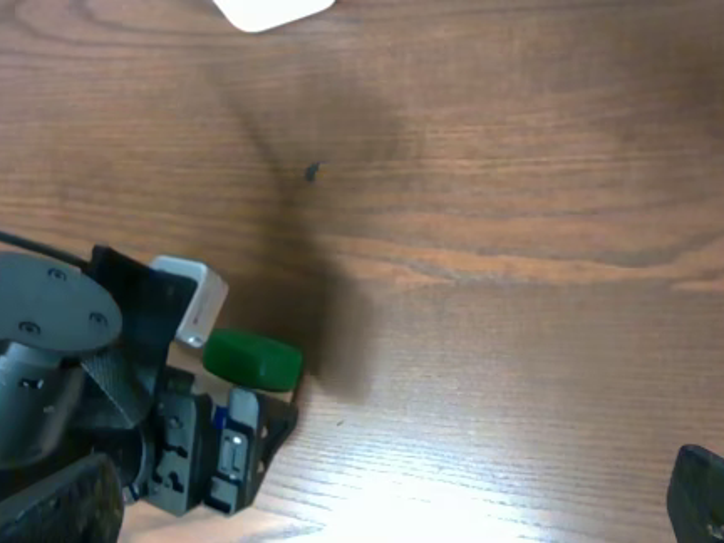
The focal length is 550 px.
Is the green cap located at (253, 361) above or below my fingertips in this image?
above
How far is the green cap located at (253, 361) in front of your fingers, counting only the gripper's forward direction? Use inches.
9.0 in
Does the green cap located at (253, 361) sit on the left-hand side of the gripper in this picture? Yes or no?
yes
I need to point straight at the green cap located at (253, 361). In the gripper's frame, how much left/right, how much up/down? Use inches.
3.4 in to the left / 4.3 in down
